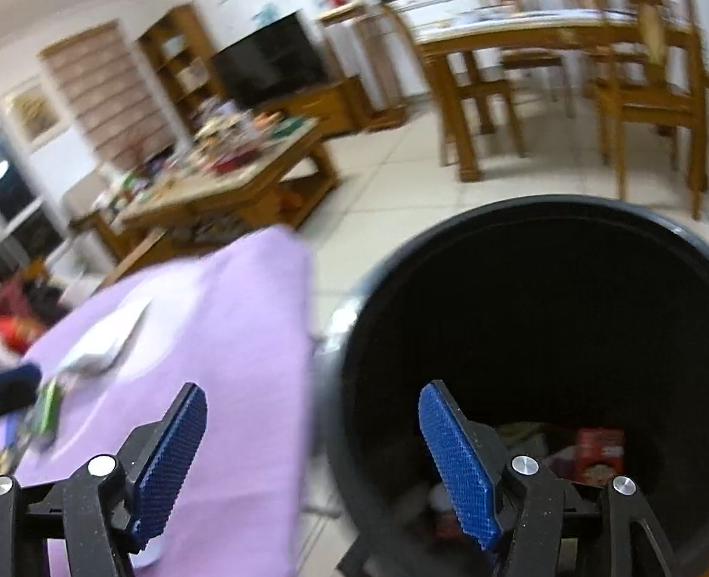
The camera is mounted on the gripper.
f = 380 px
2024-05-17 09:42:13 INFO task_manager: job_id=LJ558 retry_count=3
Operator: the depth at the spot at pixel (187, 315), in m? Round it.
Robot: 0.3 m
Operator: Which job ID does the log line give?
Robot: LJ558
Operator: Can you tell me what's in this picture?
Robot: My two blue-padded gripper fingers are in front of a purple-covered surface and a big black bin with a few items in it, with a tiled room containing wooden furniture and a TV behind.
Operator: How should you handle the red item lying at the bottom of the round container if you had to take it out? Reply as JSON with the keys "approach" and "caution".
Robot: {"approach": "reach straight down through the open top with the jaws apart, then close them gently on the item's sides", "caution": "avoid bumping the rim and the other things lying around it"}
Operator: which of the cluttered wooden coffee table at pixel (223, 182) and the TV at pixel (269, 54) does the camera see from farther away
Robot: the TV
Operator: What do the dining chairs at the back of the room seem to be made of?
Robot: Wood
